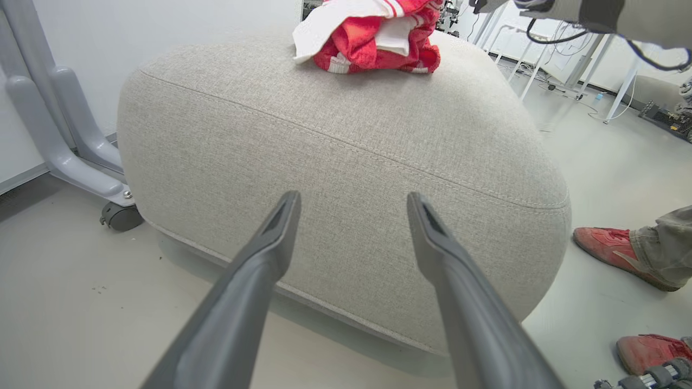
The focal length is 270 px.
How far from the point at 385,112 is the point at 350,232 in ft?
0.404

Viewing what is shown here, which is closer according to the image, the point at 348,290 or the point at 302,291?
the point at 348,290

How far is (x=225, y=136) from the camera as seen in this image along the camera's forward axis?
0.850ft

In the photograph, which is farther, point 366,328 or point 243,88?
point 366,328

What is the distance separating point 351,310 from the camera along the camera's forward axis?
33.2 centimetres

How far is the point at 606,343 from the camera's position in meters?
0.504

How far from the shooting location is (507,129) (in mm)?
284

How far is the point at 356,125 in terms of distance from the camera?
0.251 meters

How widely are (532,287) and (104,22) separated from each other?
2.614ft

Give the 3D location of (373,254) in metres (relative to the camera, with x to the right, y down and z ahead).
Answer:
(0.028, 0.059, 0.262)

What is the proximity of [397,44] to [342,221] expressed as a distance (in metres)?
0.192

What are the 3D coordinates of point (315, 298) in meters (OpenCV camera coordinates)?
(-0.038, 0.134, 0.345)

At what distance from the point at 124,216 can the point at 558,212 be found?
635mm

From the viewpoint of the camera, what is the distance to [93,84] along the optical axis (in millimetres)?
495

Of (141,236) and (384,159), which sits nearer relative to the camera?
(384,159)

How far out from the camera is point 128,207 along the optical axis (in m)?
0.464

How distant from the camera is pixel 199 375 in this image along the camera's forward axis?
50 mm

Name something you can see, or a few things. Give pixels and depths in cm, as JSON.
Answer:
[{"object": "seat", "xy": [335, 162], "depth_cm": 24.3}, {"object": "caster", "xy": [123, 218], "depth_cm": 46.5}]
